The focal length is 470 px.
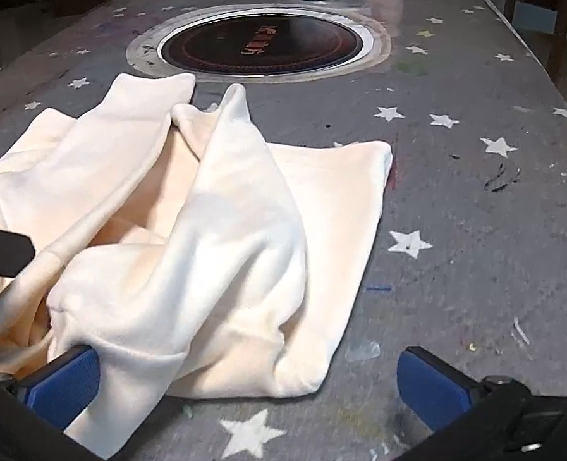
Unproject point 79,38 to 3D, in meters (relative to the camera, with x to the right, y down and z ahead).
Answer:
(-0.284, -0.274, 0.582)

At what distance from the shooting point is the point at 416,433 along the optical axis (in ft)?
0.57

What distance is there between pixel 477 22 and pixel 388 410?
0.63 metres

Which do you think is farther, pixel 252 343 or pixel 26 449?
pixel 252 343

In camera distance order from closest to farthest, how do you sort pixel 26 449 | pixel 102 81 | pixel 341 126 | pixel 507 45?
1. pixel 26 449
2. pixel 341 126
3. pixel 102 81
4. pixel 507 45

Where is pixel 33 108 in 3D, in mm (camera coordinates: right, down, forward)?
(-246, -123, 408)

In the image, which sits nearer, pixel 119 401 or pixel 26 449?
pixel 26 449

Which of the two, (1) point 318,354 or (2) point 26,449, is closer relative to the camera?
(2) point 26,449

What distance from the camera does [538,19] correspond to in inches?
122.48

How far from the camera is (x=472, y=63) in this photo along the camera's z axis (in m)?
0.48

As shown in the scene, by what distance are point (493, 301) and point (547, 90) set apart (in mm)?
331

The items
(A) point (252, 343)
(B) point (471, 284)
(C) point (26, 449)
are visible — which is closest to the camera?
(C) point (26, 449)

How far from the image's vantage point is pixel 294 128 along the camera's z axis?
35.3cm

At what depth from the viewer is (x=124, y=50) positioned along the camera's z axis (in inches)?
20.48

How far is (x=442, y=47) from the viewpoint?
51.3 cm

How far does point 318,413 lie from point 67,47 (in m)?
0.59

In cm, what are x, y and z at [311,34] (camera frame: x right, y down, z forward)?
(3.8, -24.2, 54.6)

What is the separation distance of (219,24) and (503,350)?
0.55 meters

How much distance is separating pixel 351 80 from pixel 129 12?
0.45 m

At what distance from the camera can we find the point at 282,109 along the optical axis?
1.239 ft

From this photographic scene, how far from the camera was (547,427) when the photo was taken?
0.259ft

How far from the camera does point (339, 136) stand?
346 millimetres

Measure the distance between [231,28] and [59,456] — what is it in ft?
1.96
